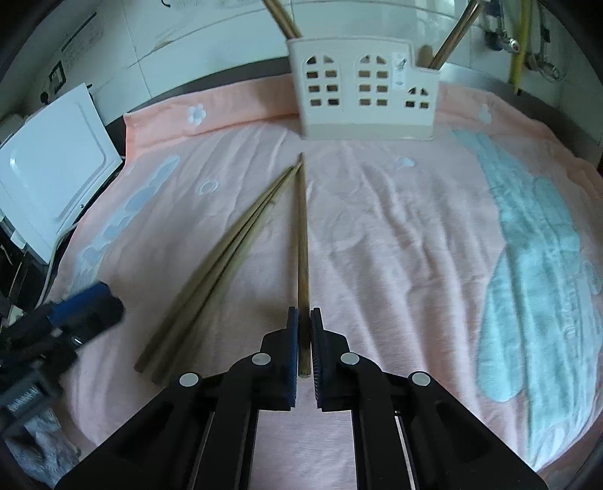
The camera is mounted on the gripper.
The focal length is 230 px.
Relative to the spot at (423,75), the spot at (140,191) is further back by 10 cm.
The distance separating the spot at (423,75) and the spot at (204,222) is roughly 31 cm.
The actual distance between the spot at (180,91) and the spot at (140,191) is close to 23 cm.
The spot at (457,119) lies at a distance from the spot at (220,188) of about 42 cm.
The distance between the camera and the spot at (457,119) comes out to 30 cm.
